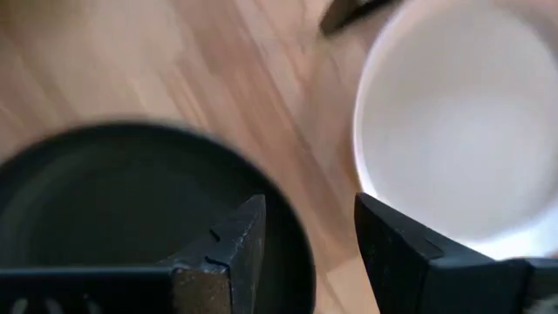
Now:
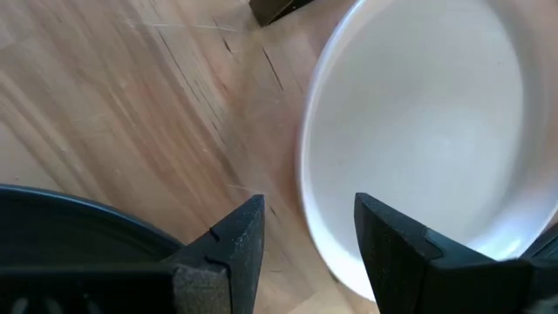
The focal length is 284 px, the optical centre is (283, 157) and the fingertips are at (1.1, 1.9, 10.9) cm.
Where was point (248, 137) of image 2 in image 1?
[316, 114]
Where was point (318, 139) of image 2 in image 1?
[369, 123]
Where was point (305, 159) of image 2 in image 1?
[357, 139]
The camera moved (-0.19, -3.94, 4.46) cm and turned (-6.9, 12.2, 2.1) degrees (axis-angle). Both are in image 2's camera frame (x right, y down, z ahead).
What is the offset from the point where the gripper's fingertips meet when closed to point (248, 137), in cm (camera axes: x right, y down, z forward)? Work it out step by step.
Match in image 1: (316, 114)
Lens distortion: small
Without the rotation = (316, 114) rotated by (6.9, -12.2, -2.1) degrees = (253, 78)
Parallax in y = 78 - 137 = -59 px
Pixels from centre = 78 - 157 = -79 px
Depth = (focal length * move down - pixels from centre * move ahead) / parallax = (284 * (-3.94) - (-79) * 4.46) / (-59) = (-1118.96 - (-352.34)) / (-59) = -766.62 / (-59) = 13.0 cm
Right of the camera = (x - centre x) * depth / focal length = (248 - 283) * 13.0 / 284 = -1.6 cm
Down from the camera = (y - centre y) * depth / focal length = (137 - 157) * 13.0 / 284 = -0.9 cm
From the fingertips = (right, down, depth) - fingertips = (-1.6, -0.9, 13.0) - (1.1, 1.9, 10.9) = (-2.7, -2.8, 2.1) cm
Between the fingers? no
